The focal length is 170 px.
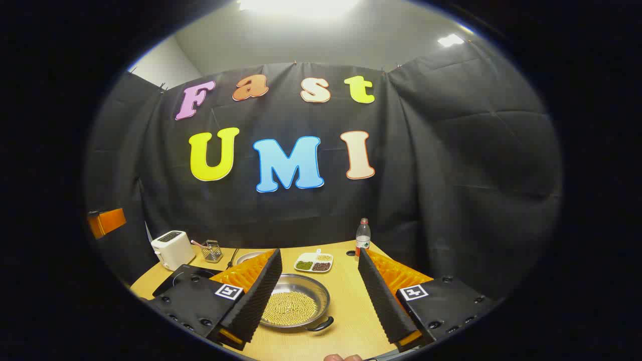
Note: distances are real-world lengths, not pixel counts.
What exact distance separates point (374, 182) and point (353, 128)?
382mm

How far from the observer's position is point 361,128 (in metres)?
0.888

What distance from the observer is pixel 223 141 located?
713 millimetres

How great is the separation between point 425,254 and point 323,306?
0.669 metres

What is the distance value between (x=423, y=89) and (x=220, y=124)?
3.998 ft

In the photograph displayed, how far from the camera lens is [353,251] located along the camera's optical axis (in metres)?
0.723

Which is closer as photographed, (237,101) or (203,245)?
(203,245)

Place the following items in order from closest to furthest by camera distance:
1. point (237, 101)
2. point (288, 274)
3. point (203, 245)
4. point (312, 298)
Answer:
point (312, 298)
point (288, 274)
point (203, 245)
point (237, 101)

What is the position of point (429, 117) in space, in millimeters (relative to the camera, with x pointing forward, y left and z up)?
(685, -605, 432)

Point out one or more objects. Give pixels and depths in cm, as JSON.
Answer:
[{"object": "counter", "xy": [351, 301], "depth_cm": 37.6}]

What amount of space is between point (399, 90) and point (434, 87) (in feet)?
0.952

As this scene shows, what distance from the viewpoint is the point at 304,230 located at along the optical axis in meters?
0.849

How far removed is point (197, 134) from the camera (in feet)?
2.176

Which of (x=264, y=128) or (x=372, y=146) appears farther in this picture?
(x=372, y=146)

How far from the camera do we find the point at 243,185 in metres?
0.766

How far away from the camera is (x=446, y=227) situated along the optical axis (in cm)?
59.3

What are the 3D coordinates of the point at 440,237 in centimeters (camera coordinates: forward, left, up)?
(61.1, -59.4, -30.3)

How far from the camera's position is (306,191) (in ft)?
2.753
